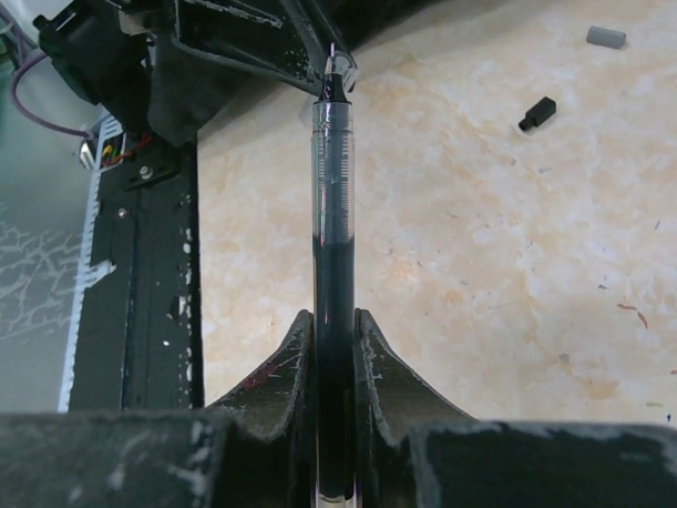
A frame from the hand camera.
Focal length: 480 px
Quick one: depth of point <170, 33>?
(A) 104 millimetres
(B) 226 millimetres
B
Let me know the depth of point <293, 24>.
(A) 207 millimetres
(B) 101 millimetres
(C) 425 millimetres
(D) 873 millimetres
A
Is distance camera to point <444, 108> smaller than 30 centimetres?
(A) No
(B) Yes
A
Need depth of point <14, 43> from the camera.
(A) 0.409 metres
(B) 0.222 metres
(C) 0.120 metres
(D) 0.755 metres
D
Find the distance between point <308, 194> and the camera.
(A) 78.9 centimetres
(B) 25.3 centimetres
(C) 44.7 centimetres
C
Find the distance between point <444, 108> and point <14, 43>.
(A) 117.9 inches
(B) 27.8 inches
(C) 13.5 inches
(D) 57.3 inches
B
